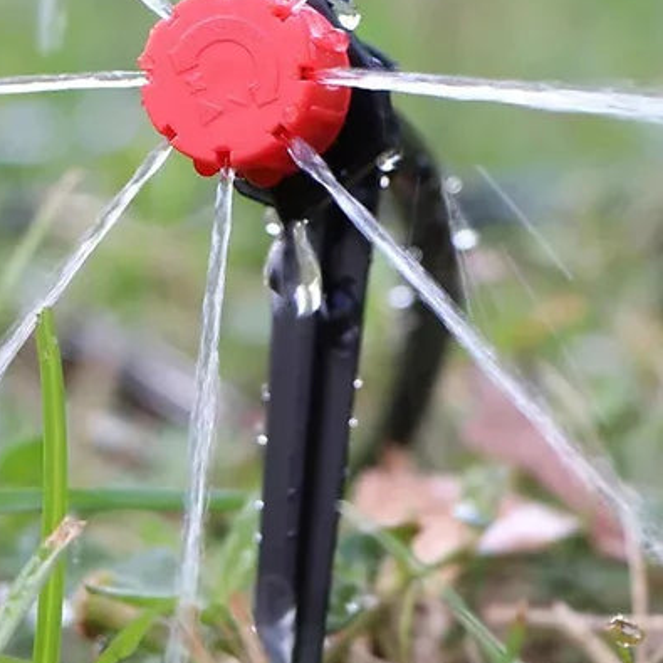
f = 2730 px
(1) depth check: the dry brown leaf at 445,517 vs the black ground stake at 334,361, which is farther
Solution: The dry brown leaf
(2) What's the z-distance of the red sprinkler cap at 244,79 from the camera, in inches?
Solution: 11.0 inches
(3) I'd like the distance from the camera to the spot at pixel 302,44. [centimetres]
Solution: 27.9 centimetres
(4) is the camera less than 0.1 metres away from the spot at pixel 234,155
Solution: No
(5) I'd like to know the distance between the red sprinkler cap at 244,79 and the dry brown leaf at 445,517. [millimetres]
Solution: 99 millimetres
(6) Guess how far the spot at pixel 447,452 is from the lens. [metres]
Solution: 0.421 metres
